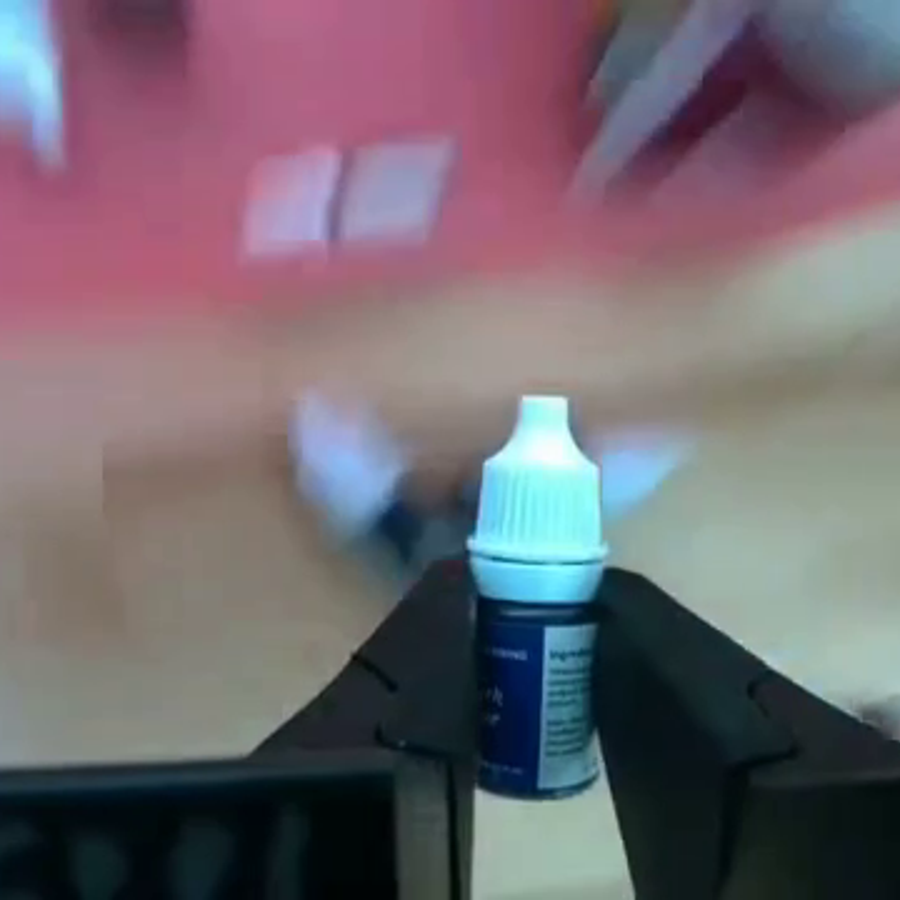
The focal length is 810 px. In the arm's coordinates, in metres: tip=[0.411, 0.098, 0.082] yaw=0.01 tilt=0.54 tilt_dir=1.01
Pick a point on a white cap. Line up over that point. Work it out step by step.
White cap: at (538, 548)
Where the gripper would land: (425, 578)
Gap right in the image ≈ -0.008 m (as if seen from straight overhead; perspective puts the point's pixel right of the landing spot)
Gap up in the image ≈ 0.007 m
Image right, in the arm's axes = (cos(yaw), sin(yaw)) = (cos(0.01), sin(0.01)) = (1.000, 0.010)
Image up, in the arm's axes = (-sin(yaw), cos(yaw)) = (-0.010, 1.000)
Move = gap right · image right + gap up · image up = -0.008 · (1.000, 0.010) + 0.007 · (-0.010, 1.000) = (-0.008, 0.007) m
New position = tip + move = (0.411, 0.098) + (-0.008, 0.007) = (0.403, 0.105) m
Length of the move = √((-0.008)² + 0.007²) = 0.011 m
Lined up already (within 0.02 m)? 0.011 < 0.02, so yes
